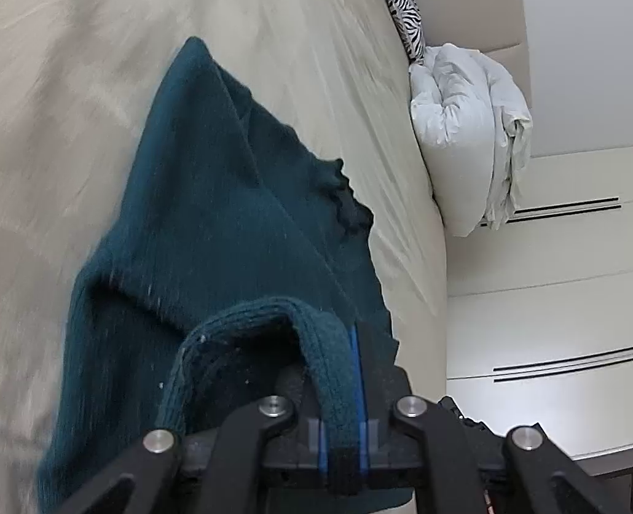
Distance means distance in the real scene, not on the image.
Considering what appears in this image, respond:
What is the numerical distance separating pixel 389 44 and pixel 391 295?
873mm

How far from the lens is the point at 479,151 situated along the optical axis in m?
1.167

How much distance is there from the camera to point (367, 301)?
49.9cm

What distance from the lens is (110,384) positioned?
0.136 m

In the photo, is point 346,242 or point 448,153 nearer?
point 346,242

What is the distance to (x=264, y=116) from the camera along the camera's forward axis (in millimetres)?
281

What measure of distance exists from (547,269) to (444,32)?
145.3 cm

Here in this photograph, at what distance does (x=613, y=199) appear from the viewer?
1.966m

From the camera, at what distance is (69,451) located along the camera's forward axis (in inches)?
4.31

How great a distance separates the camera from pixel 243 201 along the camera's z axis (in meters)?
0.251

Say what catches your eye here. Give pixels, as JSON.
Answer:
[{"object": "cream bed sheet", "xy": [1, 56]}]

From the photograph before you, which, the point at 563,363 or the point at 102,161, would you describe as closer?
the point at 102,161

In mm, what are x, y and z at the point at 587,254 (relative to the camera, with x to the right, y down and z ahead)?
(1632, 2, 1886)

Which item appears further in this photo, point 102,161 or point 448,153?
point 448,153

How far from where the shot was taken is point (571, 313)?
1.772 meters

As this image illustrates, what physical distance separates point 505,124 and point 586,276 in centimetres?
129.0

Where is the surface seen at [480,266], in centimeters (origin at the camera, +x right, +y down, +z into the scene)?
(98.7, 6.2, 216.1)

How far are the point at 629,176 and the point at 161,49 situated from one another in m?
2.939
